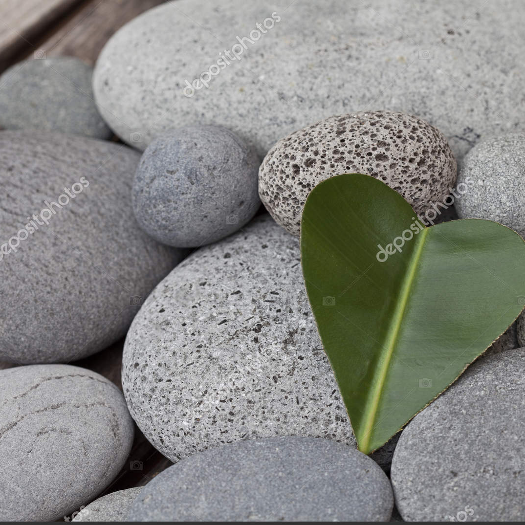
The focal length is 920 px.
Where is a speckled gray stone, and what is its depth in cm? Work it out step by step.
Position in the image: (269, 484)
Edges: (142, 491), (388, 481)
Size in pixels = √((388 - 142)² + (491 - 481)²) = 246 px
Physical size ≈ 7.3 cm
Depth = focal length × physical size / size in pixels = 920 × 7.3 / 246 = 27.3 cm
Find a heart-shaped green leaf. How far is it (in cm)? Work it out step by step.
Position in the image: (403, 296)
Edges: (380, 182), (422, 407)
Size in pixels = √((422 - 380)² + (407 - 182)²) = 229 px
Physical size ≈ 7.3 cm
Depth = focal length × physical size / size in pixels = 920 × 7.3 / 229 = 29.3 cm
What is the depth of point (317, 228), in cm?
28.5
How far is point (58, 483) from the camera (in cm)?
29.4
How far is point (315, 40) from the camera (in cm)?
35.0
